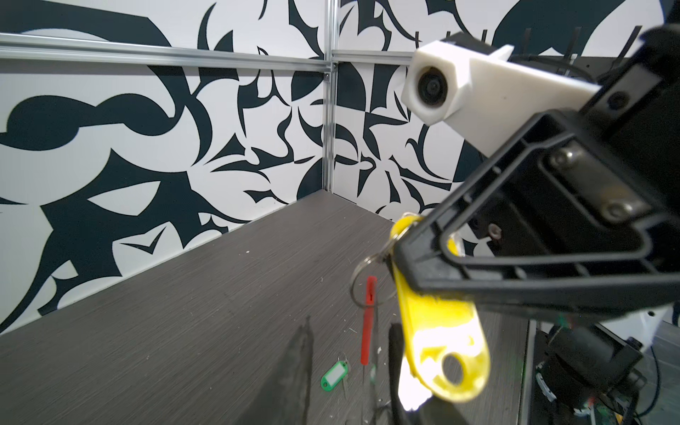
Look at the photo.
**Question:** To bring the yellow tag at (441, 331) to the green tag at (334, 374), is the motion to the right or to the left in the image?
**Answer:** left

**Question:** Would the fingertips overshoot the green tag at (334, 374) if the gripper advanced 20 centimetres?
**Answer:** yes

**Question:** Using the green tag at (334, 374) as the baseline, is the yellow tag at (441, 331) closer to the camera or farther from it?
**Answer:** closer

